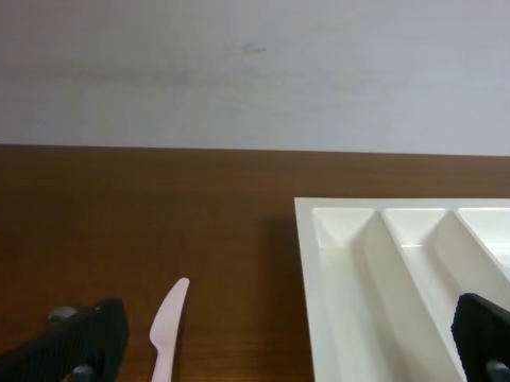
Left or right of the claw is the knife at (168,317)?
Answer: Left.
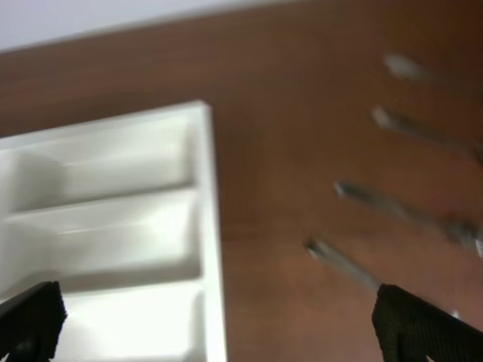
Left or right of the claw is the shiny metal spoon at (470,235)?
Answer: Right.
